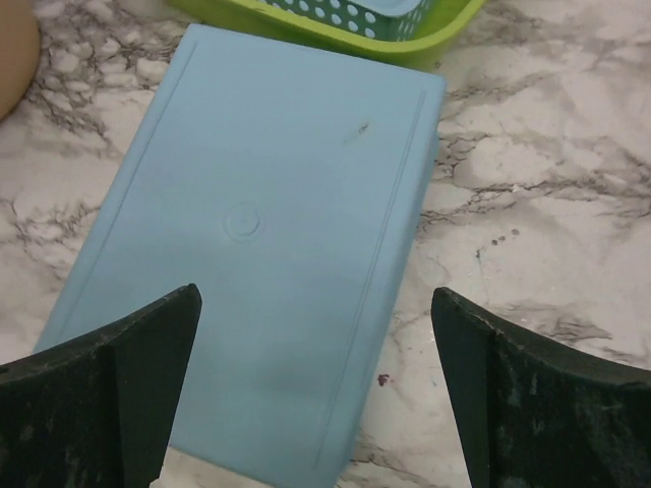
Prompt: How deep is the green basket at [254, 17] relative to the fingertips, in the gripper's pointing direction? (Unit: cm) Tell me briefly.
Response: Close to 26.0 centimetres.

Prompt: Right or left: which way to slide the gripper toward the green basket at [254, 17]? Answer in a sentence.
Response: That's left.

